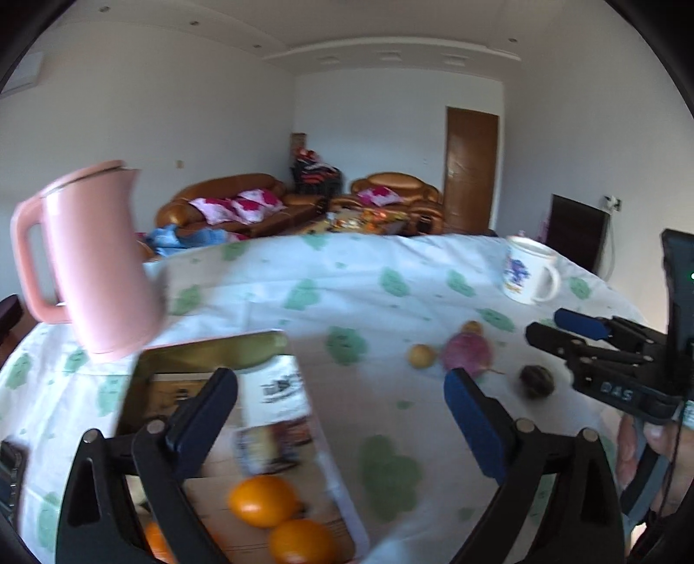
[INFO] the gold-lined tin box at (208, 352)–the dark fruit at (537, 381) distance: 31.6 cm
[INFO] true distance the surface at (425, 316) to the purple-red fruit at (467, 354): 12.5 cm
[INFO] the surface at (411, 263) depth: 43.4 cm
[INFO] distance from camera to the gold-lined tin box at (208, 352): 22.4 cm
